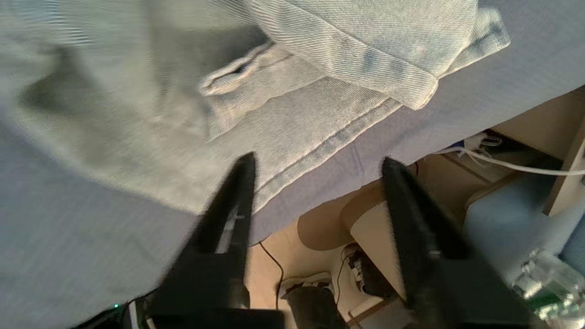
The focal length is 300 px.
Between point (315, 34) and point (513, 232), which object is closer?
point (315, 34)

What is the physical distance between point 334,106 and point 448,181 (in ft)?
3.068

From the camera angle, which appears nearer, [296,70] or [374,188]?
[296,70]

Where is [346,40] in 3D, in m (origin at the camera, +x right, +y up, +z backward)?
(0.032, 0.077, -0.179)

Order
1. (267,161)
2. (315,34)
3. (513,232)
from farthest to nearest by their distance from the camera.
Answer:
(513,232) > (267,161) > (315,34)

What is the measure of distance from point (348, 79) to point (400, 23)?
0.048m

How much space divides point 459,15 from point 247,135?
0.568ft

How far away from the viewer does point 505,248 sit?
86.8 centimetres

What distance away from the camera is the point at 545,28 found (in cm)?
31.3

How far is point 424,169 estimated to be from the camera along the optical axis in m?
1.112

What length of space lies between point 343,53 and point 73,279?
0.233 metres

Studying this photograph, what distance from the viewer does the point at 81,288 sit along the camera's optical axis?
0.675 ft

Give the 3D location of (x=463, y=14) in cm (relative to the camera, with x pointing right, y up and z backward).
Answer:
(11.9, 10.7, -20.5)

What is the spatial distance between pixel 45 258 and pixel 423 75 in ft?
0.908

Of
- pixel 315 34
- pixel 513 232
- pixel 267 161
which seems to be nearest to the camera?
pixel 315 34

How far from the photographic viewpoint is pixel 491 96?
33.5cm

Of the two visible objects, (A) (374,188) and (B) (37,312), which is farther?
(A) (374,188)

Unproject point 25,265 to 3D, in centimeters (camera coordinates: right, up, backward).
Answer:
(-16.3, -6.1, -17.8)

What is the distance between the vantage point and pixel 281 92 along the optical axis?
0.201 m

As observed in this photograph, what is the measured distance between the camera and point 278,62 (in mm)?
177

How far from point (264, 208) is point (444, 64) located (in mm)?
189

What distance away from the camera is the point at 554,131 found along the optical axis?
711 mm

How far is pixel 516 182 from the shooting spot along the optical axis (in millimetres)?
933
